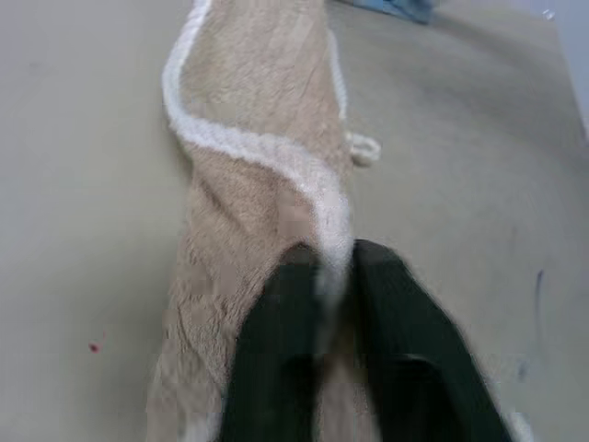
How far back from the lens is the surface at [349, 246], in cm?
8.2 cm
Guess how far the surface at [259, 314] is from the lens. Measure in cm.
6.8 cm
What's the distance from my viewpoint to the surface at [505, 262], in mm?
187 mm
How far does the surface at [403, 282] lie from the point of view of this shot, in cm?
7.3 cm
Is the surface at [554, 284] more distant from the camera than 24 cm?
no
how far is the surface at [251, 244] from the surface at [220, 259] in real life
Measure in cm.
1.0 cm
